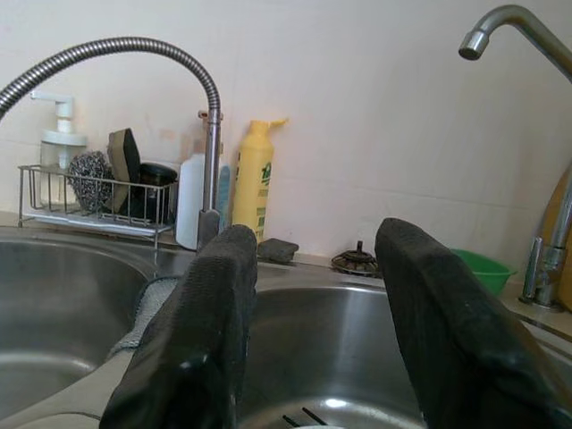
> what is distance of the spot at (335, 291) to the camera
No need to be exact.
45cm.
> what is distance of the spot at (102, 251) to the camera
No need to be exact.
46cm.
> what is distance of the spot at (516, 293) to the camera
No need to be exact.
50cm.
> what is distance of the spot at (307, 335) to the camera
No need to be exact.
44cm.
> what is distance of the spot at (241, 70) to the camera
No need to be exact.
53cm.
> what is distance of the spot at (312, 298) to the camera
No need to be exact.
45cm.
